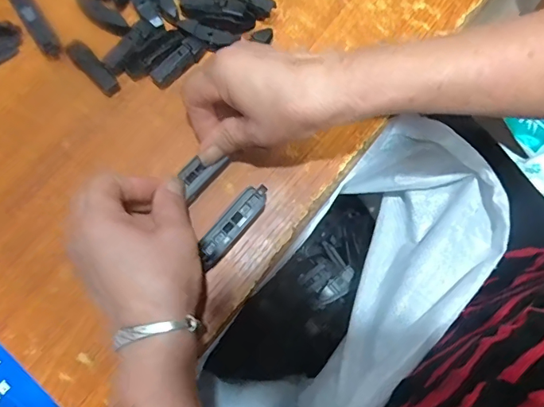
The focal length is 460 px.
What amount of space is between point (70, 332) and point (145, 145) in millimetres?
151

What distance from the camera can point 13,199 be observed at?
348 millimetres

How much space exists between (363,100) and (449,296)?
0.561 feet

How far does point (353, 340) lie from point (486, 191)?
0.17 m

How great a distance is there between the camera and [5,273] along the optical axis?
1.106ft

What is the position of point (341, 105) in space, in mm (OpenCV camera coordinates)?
(42, -60, 278)

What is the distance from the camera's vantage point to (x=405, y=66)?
0.27m

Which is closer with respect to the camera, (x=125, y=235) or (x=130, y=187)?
(x=125, y=235)

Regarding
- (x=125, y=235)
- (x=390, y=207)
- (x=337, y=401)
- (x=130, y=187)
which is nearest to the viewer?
(x=125, y=235)

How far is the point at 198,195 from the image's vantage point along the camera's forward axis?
34.6 cm

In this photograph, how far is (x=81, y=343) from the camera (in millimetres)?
333

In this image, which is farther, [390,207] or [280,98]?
[390,207]

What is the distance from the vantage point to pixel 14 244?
34.0 cm

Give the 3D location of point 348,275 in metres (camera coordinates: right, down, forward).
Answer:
(0.081, 0.076, 0.480)

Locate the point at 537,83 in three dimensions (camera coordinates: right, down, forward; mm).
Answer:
(148, -67, 255)

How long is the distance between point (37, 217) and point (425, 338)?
0.987 feet

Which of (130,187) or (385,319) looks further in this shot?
(385,319)

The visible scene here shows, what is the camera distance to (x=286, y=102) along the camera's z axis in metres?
0.28

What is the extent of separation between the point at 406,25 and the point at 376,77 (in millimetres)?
143

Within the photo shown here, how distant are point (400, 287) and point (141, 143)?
0.24 metres

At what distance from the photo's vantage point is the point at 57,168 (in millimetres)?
355

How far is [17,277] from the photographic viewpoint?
337 mm

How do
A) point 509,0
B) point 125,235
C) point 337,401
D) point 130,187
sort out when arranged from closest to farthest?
point 125,235, point 130,187, point 337,401, point 509,0
